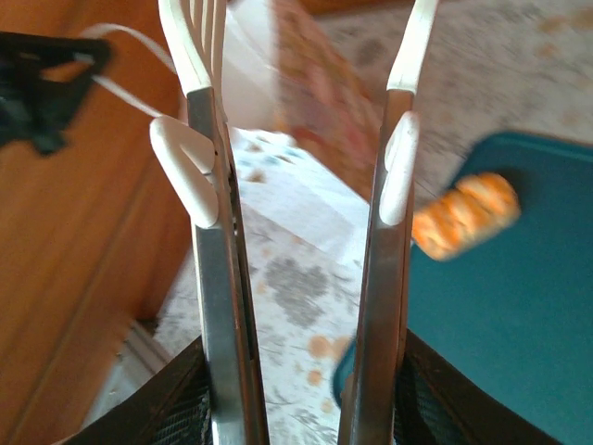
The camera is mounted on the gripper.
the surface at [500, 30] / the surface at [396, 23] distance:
7in
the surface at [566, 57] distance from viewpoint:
17in
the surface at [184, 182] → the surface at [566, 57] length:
21in
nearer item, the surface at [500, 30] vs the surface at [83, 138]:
the surface at [500, 30]
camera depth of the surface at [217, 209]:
3in
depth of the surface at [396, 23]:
24in
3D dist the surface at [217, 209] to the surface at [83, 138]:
24in
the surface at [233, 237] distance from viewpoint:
3in
